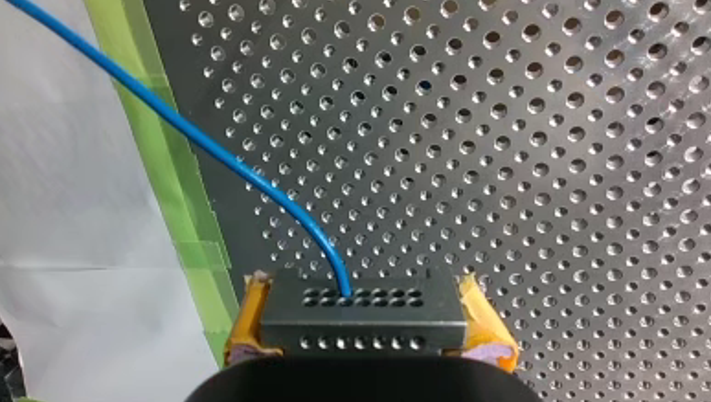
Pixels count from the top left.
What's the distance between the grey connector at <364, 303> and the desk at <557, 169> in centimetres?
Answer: I'd say 24.7cm.
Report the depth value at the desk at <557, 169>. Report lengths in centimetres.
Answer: Around 33.0cm.
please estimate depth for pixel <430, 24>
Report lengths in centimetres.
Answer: It's about 30.5cm away.
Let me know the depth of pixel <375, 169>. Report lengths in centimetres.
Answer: The camera is 35.6cm from pixel <375, 169>.
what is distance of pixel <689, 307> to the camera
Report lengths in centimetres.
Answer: Roughly 35.6cm from the viewpoint.
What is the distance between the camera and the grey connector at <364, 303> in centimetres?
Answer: About 11.7cm.
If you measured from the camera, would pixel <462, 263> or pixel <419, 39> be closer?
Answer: The closer one is pixel <419, 39>.
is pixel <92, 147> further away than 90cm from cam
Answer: No.
